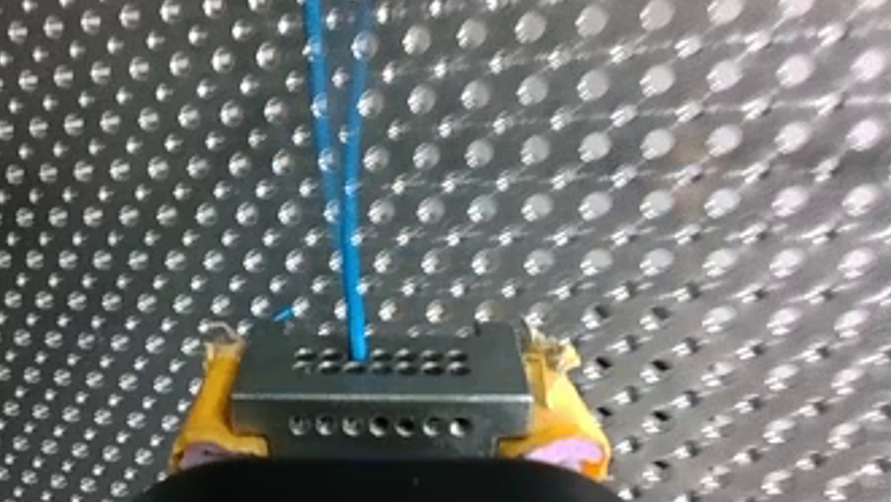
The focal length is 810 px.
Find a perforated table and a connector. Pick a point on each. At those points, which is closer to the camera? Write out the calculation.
Perforated table: at (724, 195), depth ≈ 26.5 cm
Connector: at (376, 368), depth ≈ 12.0 cm
Depths: 12.0 < 26.5
Answer: connector
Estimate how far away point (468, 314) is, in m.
0.313
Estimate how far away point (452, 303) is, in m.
0.314
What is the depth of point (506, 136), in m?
0.285
